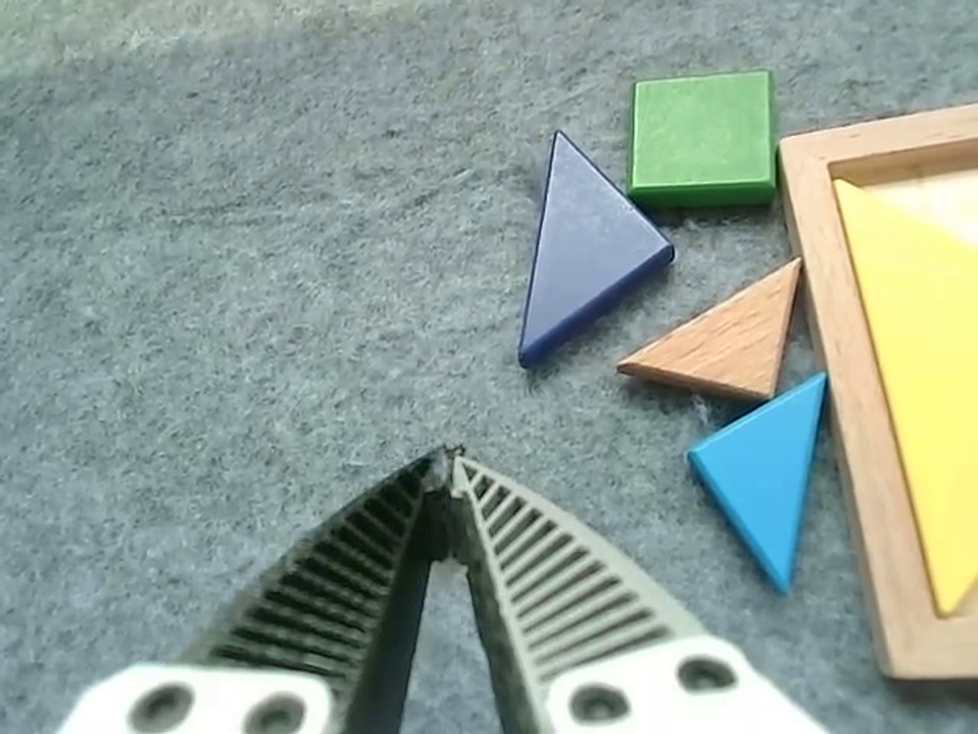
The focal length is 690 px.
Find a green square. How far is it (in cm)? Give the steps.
Pixel: (703, 139)
Edges: (631, 143), (773, 137)
Span in pixels = √((773 − 631)² + (143 − 137)²) = 142 px
Actual span ≈ 3.3 cm
Distance = focal length × actual span / span in pixels = 690 × 3.3 / 142 = 16.0 cm
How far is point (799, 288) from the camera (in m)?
0.158
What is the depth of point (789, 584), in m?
0.136
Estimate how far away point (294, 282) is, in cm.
19.8
